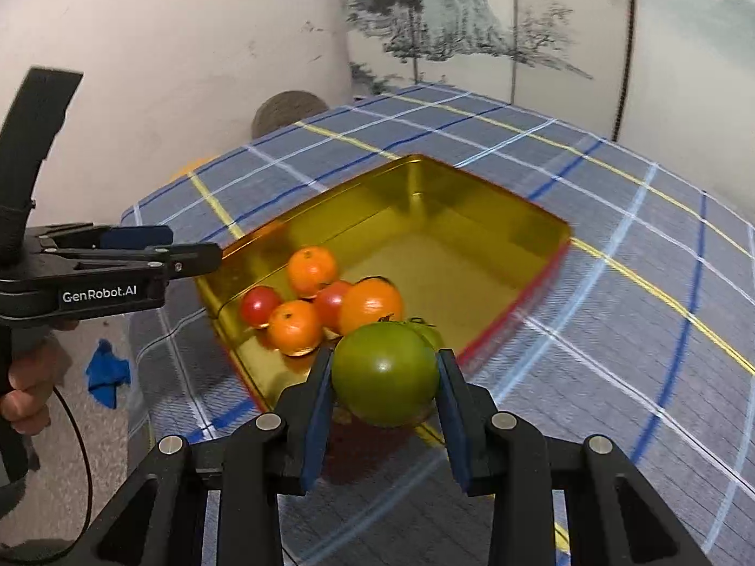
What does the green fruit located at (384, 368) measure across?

3.5cm

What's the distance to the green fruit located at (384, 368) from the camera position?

9.8cm

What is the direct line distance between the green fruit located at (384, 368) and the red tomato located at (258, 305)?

15.2cm

